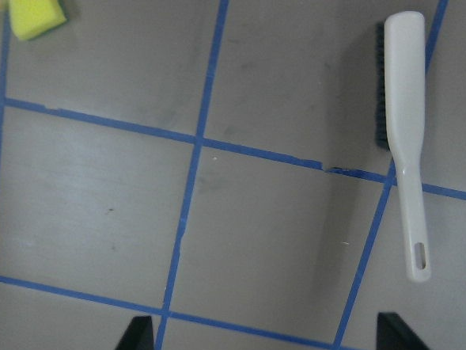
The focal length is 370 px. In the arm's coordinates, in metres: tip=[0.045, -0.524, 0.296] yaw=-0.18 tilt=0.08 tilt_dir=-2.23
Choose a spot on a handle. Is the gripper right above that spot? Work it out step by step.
Handle: at (409, 176)
Going straight down, the gripper lands at: (255, 195)
Gap right in the image ≈ 0.162 m
Gap up in the image ≈ 0.031 m
Image right, in the arm's axes = (cos(yaw), sin(yaw)) = (cos(-0.18), sin(-0.18)) = (0.984, -0.179)
Image up, in the arm's axes = (-sin(yaw), cos(yaw)) = (0.179, 0.984)
Move = gap right × image right + gap up × image up = 0.162 × (0.984, -0.179) + 0.031 × (0.179, 0.984) = (0.165, 0.002) m
Target = tip + move = (0.045, -0.524) + (0.165, 0.002) = (0.210, -0.522) m
Distance to move = √(0.165² + 0.002²) = 0.165 m
Lined up (within 0.02 m)? 0.165 ≥ 0.02, so no
